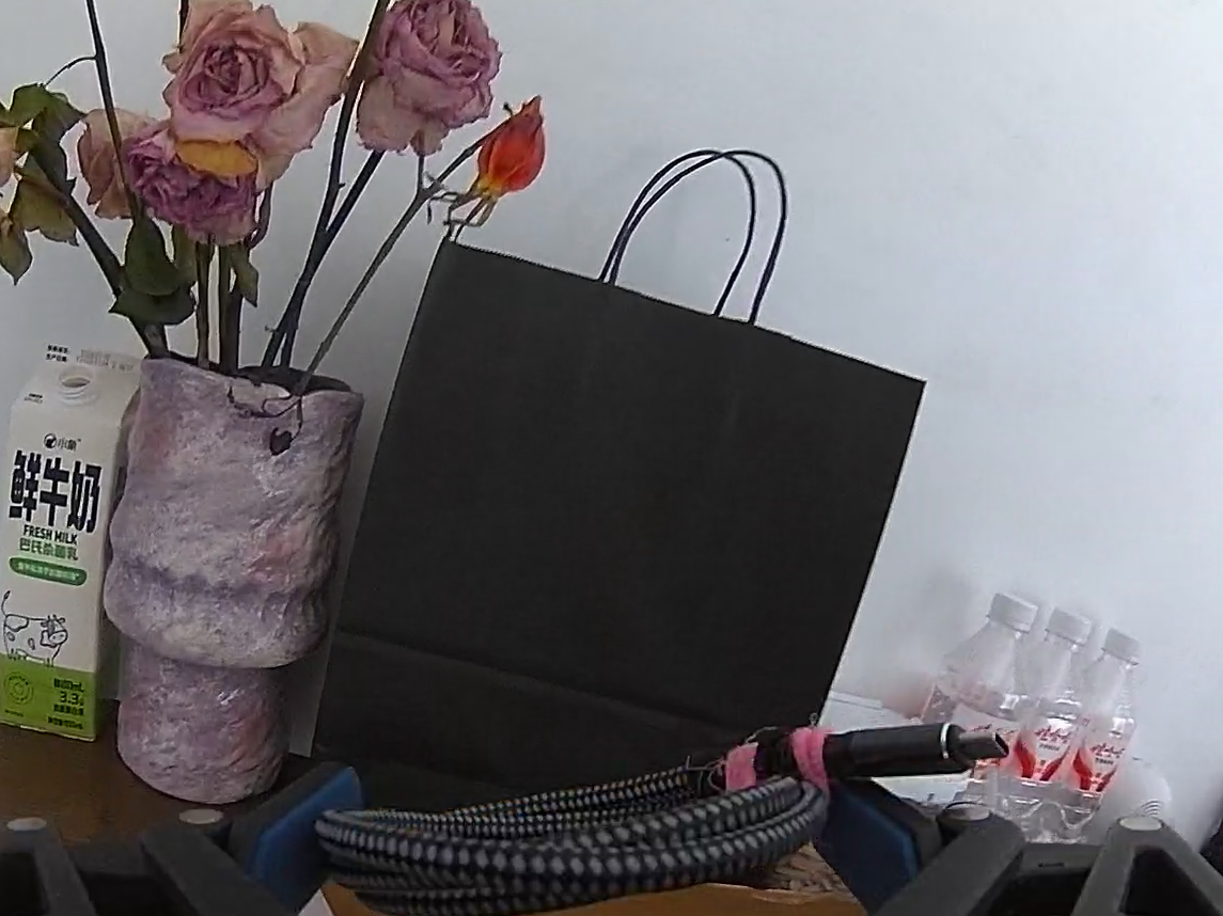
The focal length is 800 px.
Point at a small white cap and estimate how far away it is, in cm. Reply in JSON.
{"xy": [1012, 610], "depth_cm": 47.3}
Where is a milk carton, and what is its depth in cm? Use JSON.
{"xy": [74, 408], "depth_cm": 36.5}
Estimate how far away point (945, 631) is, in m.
0.52
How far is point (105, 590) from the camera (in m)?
0.38
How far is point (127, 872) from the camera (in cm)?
8.1
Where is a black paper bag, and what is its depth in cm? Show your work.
Position in the image: (626, 509)
Opposite edges: (364, 505), (845, 638)
Size in pixels = √((845 - 364)² + (638 - 505)²) = 499 px
Physical size ≈ 24.5 cm
Distance from the camera = focal length · physical size / size in pixels = 800 · 24.5 / 499 = 39.3 cm
